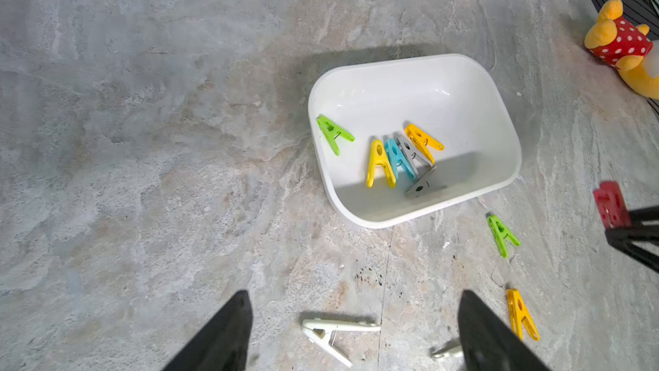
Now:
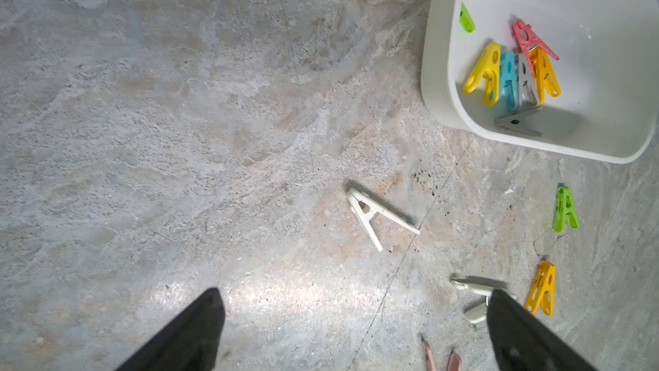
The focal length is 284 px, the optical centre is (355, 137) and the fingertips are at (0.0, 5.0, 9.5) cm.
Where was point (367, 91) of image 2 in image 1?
[288, 229]
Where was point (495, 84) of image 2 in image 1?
[389, 169]
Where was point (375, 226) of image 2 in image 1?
[339, 343]
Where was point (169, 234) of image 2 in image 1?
out of view
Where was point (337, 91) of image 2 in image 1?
[263, 241]
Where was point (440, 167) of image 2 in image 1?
[377, 257]
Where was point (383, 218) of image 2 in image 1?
[342, 333]
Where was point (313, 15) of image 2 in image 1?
[222, 194]
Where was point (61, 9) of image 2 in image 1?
[8, 301]
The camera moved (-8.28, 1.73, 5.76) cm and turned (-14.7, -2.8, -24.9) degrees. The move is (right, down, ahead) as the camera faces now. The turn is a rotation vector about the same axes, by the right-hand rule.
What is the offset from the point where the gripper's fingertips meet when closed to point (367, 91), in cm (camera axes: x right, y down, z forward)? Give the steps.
Same point in image 1: (288, 229)
Lens distortion: small
Corrected for the turn = (288, 229) rotated by (14.7, 2.8, 24.9) degrees = (289, 123)
Shift in x = 289 - 367 = -78 px
Pixels from centre = 289 - 355 = -66 px
Depth = (focal length · move right - pixels from centre · move ahead) / shift = (284 · (-8.28) - (-66) · 5.76) / (-78) = (-2351.52 - (-380.16)) / (-78) = -1971.36 / (-78) = 25.3 cm
Right of the camera ≈ 1.0 cm
Down from the camera ≈ -3.8 cm
From the fingertips = (right, down, depth) - fingertips = (1.0, -3.8, 25.3) - (0.0, 5.0, 9.5) = (1.0, -8.8, 15.8) cm
Between the fingers? no
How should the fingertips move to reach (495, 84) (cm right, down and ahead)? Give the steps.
Same point in image 1: (389, 169)
Lens distortion: small
Corrected for the turn = (389, 169) rotated by (14.7, 2.8, 24.9) degrees = (402, 112)
Shift in x = 402 - 495 = -93 px
Pixels from centre = 402 - 355 = 47 px
Depth = (focal length · move right - pixels from centre · move ahead) / shift = (284 · (-8.28) - 47 · 5.76) / (-93) = (-2351.52 - 270.72) / (-93) = -2622.24 / (-93) = 28.2 cm
Right of the camera ≈ 13.9 cm
Down from the camera ≈ -4.9 cm
From the fingertips = (right, down, depth) - fingertips = (13.9, -4.9, 28.2) - (0.0, 5.0, 9.5) = (13.9, -9.9, 18.7) cm
Between the fingers? no
